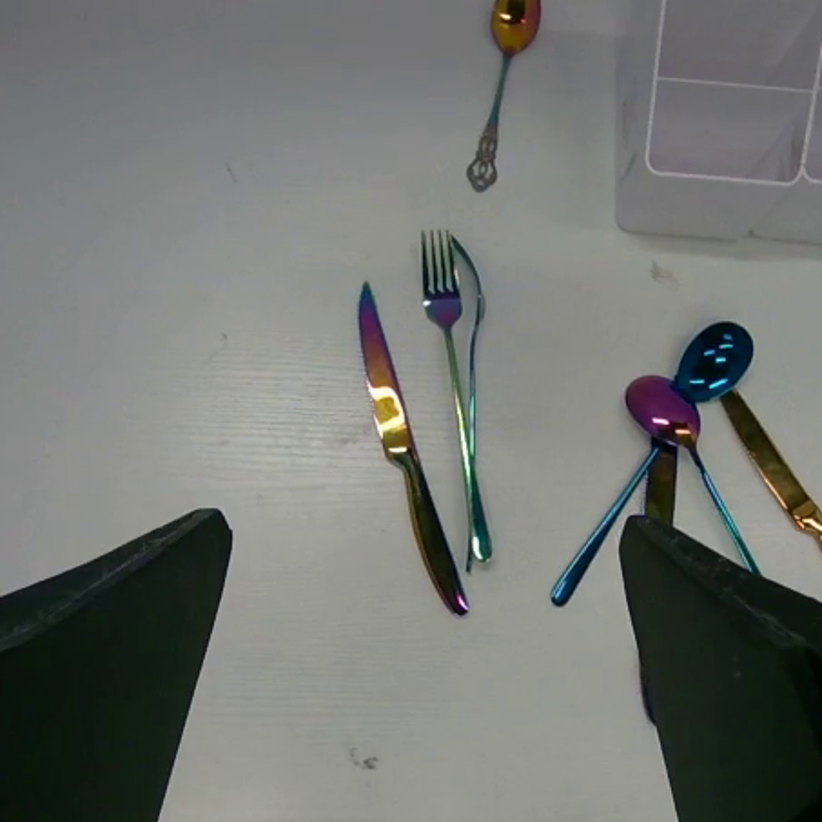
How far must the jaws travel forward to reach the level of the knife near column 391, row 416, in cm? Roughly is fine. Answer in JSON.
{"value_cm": 21}
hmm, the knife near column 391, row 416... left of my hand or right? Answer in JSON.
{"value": "left"}
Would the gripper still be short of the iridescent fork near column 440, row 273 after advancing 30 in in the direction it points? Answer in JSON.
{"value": false}
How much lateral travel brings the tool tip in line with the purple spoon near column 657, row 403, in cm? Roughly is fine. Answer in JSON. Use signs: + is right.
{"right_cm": 13}
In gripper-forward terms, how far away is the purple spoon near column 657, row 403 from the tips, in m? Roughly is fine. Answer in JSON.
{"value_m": 0.22}
